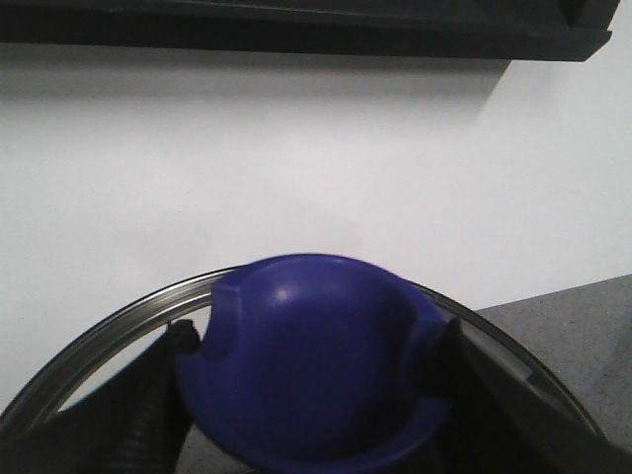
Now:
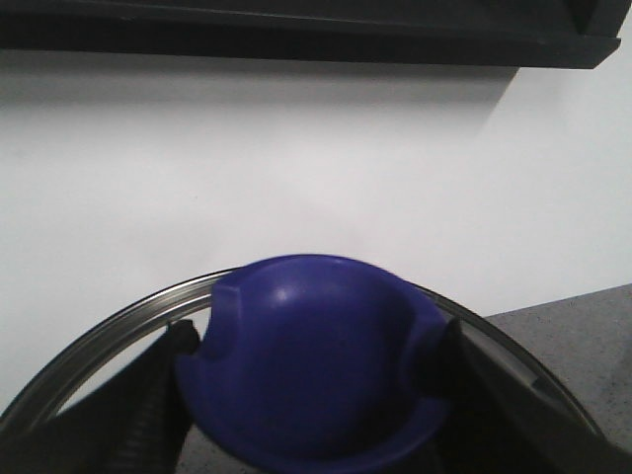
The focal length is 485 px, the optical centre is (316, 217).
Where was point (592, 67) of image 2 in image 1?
[584, 60]
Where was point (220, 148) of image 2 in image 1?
[211, 143]
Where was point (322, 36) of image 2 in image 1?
[312, 28]
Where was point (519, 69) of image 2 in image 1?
[511, 62]
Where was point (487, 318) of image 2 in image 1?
[480, 312]
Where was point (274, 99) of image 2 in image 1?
[265, 92]
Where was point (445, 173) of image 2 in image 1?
[438, 166]
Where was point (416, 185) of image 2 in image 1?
[408, 178]
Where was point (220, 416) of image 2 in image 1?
on the gripper
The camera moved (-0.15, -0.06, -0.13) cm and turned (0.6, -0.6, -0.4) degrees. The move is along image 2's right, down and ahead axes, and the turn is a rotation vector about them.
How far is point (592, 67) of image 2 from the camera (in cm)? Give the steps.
Same point in image 1: (584, 60)
Lens distortion: small
Without the rotation = (584, 60) rotated by (-0.6, 0.6, 0.4) degrees = (591, 67)
Parallax in x = 591 - 592 = -1 px, too small to triangulate
Depth: about 35.3 cm
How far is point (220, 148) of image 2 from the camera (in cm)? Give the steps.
Same point in image 1: (211, 143)
Lens distortion: small
Without the rotation = (211, 143) rotated by (-0.6, 0.6, 0.4) degrees = (217, 148)
Parallax in x = 217 - 220 = -3 px, too small to triangulate
Depth: about 33.6 cm
